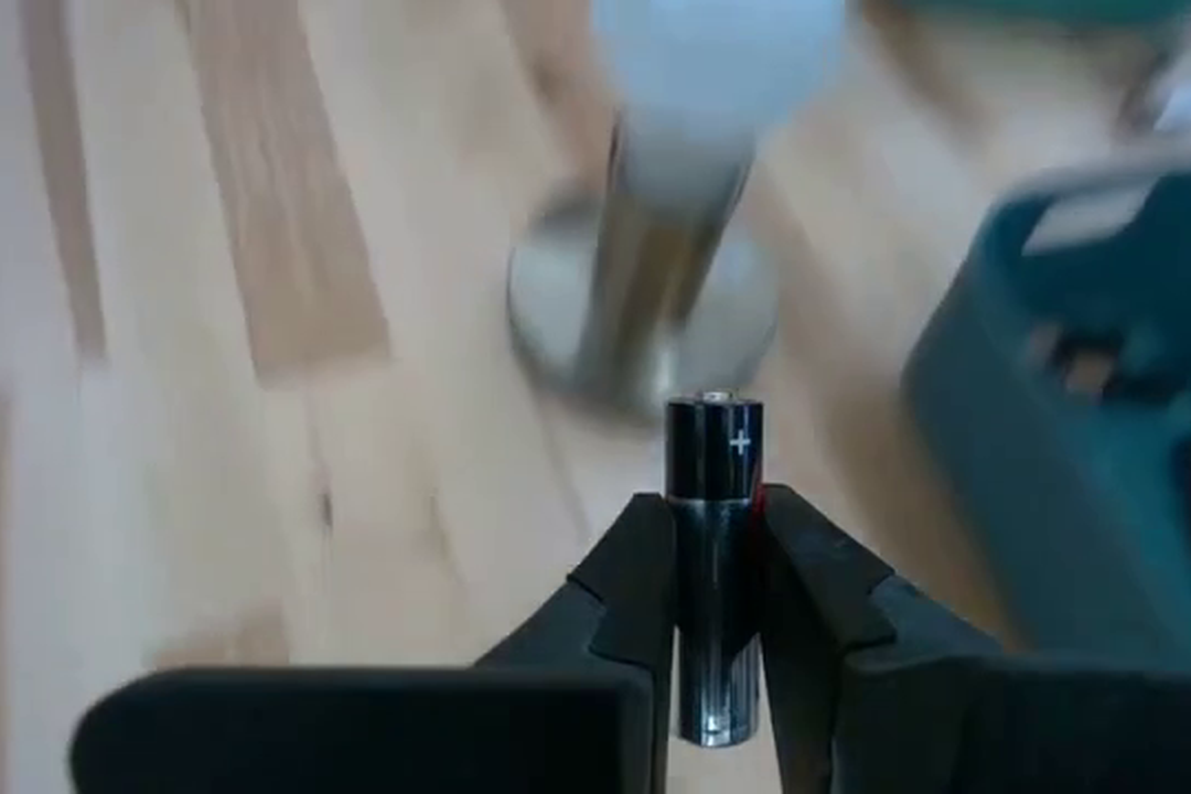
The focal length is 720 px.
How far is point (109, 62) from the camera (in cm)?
28.9
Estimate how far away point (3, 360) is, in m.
0.231
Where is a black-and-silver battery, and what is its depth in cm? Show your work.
Pixel: (711, 420)
Endpoints: (714, 393), (714, 746)
Span in pixels = 746 - 393 = 353 px
Physical span ~ 4.4 cm
Depth = focal length * physical span / span in pixels = 720 * 4.4 / 353 = 9.0 cm
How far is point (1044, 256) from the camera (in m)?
0.249
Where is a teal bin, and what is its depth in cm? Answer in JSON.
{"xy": [1152, 279], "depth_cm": 27.0}
